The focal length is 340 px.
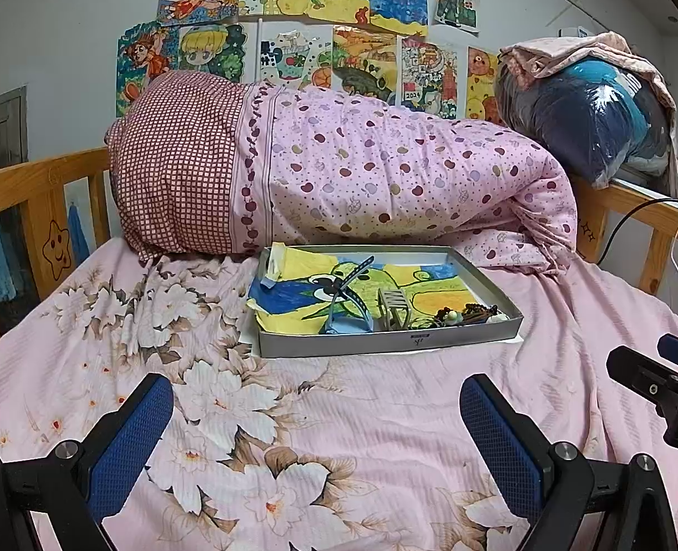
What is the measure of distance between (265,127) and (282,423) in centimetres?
49.1

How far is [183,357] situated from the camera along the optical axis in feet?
1.108

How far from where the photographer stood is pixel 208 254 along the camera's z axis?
613 mm

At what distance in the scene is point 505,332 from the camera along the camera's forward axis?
415 millimetres

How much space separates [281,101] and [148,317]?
1.562 ft

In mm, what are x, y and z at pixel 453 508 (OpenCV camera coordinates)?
(89, 172, 200)

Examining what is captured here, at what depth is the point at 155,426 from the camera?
0.290 ft

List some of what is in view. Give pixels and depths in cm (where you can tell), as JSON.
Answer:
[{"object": "yellow-and-blue drawing", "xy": [306, 283], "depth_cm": 53.3}, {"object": "blue watch", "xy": [348, 313]}, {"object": "dark bead string", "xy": [472, 314]}, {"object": "grey tray", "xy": [389, 341], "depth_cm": 38.2}, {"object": "pale hair clip", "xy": [393, 308], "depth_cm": 39.0}, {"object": "rolled pink quilt", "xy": [367, 183], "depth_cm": 55.2}]

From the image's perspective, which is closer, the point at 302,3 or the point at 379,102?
the point at 379,102

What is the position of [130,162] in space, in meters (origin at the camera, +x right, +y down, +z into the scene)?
(-0.374, -0.207, 0.509)

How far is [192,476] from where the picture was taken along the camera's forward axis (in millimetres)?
210

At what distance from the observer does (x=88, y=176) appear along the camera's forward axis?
0.544m

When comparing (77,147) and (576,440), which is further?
(77,147)

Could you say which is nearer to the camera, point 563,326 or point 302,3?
point 563,326

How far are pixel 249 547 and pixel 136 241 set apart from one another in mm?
560

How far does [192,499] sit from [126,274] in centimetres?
42.9

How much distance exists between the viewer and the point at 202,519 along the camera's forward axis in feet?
0.582

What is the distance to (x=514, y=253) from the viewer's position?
618 millimetres
